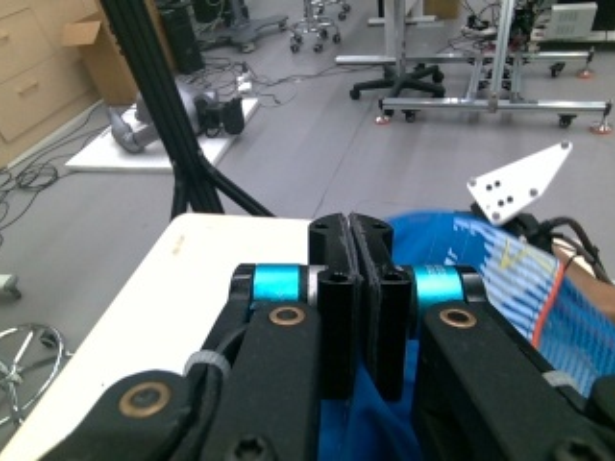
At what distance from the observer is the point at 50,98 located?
8.390 ft

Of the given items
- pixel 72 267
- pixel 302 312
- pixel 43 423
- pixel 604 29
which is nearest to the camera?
pixel 302 312

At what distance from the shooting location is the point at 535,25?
2.219 meters

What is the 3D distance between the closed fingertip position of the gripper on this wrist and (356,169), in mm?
1660

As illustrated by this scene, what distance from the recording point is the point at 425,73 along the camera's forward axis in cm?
215.2

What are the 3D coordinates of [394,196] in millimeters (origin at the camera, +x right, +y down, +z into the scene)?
(327, -126, 1566)

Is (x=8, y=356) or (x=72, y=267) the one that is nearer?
(x=8, y=356)

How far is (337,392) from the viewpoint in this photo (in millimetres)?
87

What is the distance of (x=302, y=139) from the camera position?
2.006 meters

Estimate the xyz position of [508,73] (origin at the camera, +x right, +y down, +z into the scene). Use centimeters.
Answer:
(95.9, -74.9, 198.5)

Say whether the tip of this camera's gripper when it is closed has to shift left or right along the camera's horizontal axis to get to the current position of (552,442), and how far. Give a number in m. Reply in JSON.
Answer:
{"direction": "right", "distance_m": 0.019}

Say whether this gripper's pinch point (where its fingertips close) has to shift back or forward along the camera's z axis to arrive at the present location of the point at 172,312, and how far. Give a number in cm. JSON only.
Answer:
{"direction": "forward", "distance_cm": 40.3}

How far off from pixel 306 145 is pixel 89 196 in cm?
105.4

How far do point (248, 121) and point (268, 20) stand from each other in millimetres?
1495

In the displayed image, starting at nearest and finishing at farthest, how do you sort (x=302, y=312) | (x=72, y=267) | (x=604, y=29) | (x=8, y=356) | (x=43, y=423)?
(x=302, y=312)
(x=43, y=423)
(x=8, y=356)
(x=72, y=267)
(x=604, y=29)

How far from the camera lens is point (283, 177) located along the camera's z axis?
1784mm

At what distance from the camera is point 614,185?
4.682ft

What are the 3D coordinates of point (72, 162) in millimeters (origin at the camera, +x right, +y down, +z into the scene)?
(-1251, -363, 2199)

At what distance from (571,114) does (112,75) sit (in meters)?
2.497

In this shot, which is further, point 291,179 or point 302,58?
point 302,58

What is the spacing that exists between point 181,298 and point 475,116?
1.757 meters

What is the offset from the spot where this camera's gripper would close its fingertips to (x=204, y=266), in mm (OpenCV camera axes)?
(-150, 41, 456)

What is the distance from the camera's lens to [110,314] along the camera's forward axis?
1.762ft

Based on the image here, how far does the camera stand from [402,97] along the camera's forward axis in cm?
208.5

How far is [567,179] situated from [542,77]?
844 mm

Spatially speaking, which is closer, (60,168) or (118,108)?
(60,168)

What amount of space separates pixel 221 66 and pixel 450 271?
10.315ft
